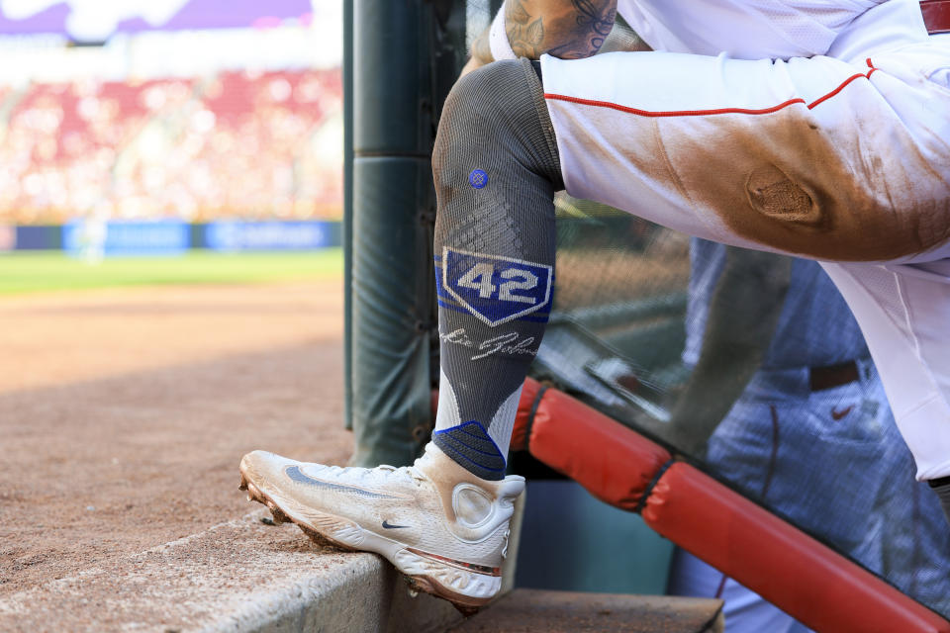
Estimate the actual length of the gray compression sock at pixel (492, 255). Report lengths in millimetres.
close to 447 mm
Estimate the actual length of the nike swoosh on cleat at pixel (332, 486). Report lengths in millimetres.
close to 135 mm
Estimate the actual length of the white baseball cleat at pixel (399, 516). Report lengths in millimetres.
close to 304 mm
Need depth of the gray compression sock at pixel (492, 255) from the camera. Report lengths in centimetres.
150.5 cm, roughly.
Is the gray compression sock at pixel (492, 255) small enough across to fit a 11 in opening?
yes
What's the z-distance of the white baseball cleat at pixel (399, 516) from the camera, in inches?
Looks like 61.0 in.
